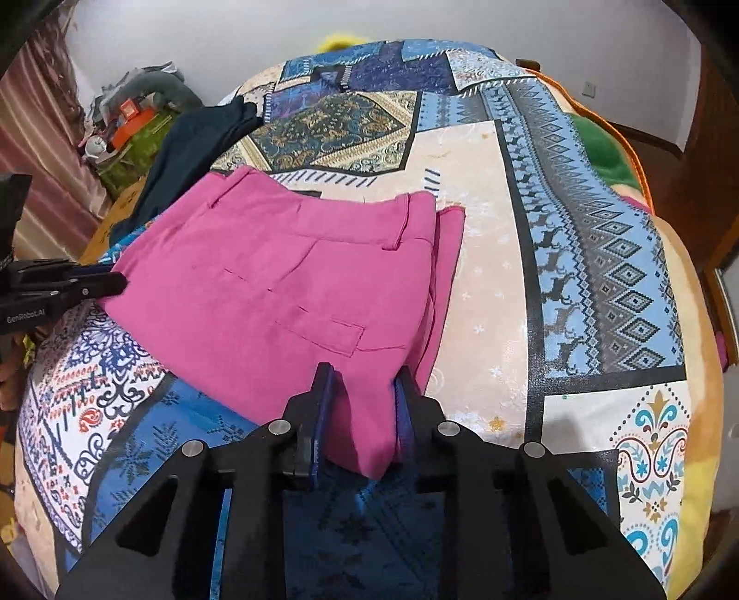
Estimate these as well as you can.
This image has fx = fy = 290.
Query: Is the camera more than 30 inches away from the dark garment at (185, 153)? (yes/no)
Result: no
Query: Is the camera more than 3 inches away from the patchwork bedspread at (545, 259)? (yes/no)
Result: yes
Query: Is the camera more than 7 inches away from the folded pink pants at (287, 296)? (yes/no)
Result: no
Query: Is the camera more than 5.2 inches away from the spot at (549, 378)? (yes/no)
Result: no
